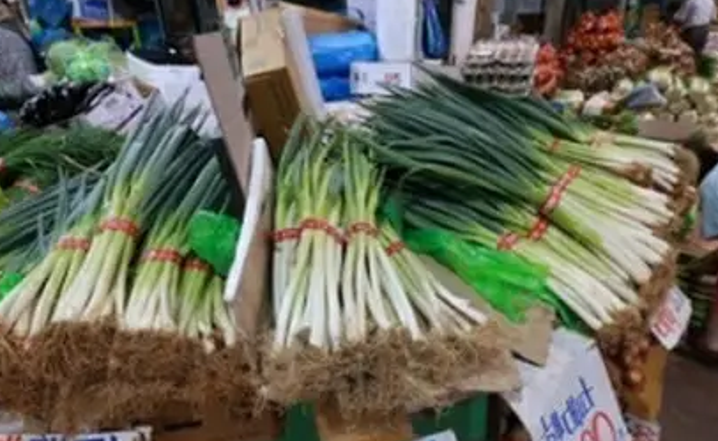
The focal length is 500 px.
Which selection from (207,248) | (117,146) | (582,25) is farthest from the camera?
(582,25)

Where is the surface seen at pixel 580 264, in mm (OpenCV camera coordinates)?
(545, 111, 1201)

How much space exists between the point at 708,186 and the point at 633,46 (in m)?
3.90

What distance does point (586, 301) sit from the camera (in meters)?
1.13

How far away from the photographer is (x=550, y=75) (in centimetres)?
457

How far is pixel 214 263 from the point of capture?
1084 millimetres

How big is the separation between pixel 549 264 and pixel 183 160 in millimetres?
1024

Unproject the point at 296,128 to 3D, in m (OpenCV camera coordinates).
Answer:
(-0.18, -0.27, 1.50)

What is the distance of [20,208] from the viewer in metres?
1.39

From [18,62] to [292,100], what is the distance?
11.1 feet

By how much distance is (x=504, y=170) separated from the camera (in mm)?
1364

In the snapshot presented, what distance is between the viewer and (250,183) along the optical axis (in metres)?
1.21

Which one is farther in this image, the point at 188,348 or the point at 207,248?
the point at 207,248

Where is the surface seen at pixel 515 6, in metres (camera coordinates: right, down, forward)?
(2.14, -2.90, 7.03)

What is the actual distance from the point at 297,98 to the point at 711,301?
2.20 m

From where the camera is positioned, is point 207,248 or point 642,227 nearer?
point 207,248

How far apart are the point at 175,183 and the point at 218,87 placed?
0.27 m

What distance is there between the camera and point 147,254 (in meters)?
1.10

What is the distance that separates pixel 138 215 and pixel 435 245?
2.37ft

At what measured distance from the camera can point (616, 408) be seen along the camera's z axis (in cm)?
119

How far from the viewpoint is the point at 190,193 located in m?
1.28

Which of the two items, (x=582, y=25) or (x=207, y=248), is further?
(x=582, y=25)

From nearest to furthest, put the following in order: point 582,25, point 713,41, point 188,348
point 188,348, point 582,25, point 713,41
